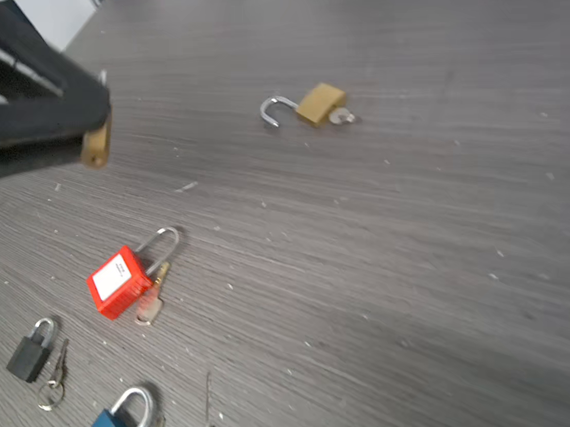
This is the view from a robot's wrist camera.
i need the depth for pixel (170, 331)
Give it in cm. A rough figure will do. Tell me briefly. 24 centimeters, roughly.
Estimate the distance between the camera and pixel (6, 386). Give it in cm. A rough figure will do. Tell me briefly. Around 24 centimeters.
How far is pixel (312, 4) from where the picture was taken? Give it in cm. A rough figure will do. Tell me briefly. Around 43 centimeters.
